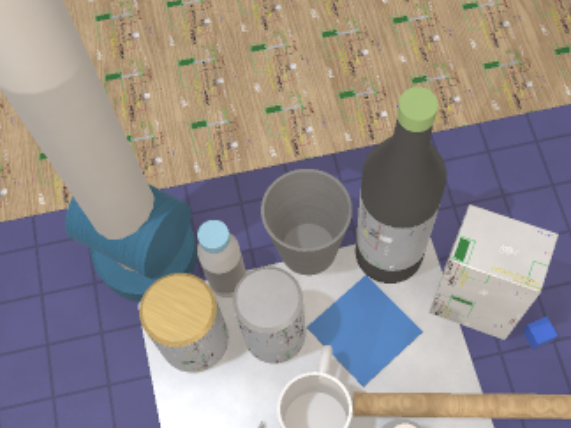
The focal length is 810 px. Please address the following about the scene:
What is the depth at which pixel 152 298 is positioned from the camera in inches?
30.38

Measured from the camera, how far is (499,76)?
1.850 m

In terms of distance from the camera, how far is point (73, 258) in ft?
3.004

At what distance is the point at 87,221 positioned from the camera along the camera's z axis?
2.597ft

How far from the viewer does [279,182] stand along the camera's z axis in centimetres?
82.8

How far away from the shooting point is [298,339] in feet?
2.662

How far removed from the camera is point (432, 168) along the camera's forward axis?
0.694 metres

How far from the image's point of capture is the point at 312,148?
5.883 ft

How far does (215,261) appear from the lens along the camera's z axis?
796 millimetres
